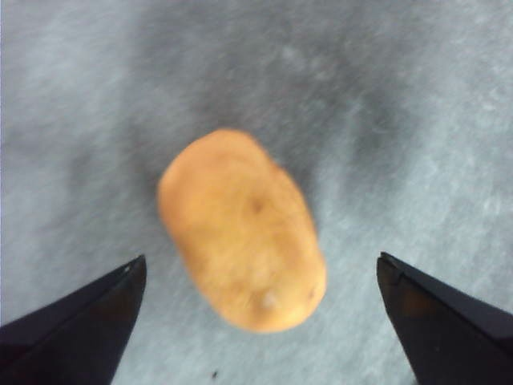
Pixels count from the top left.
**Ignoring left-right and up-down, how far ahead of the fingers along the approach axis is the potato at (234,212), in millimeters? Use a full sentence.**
The potato at (234,212) lies ahead of the gripper tips, along the gripper axis, by 10 millimeters.

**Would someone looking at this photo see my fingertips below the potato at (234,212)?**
Yes.

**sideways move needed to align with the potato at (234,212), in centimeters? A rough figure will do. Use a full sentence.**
The lateral offset of the potato at (234,212) from the gripper fingertips is 1 centimeter to the left.

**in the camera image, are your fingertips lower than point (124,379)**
No.

